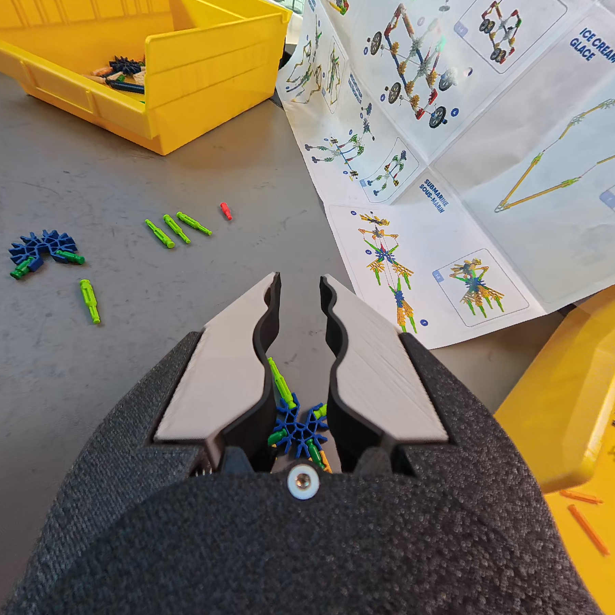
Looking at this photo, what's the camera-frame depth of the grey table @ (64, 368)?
~16.3 cm

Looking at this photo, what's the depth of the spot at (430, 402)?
~7.2 cm

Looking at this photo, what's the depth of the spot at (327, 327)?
~10.9 cm

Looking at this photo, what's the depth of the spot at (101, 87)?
~25.5 cm

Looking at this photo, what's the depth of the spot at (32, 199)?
~22.9 cm

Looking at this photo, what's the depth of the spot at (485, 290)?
~24.4 cm

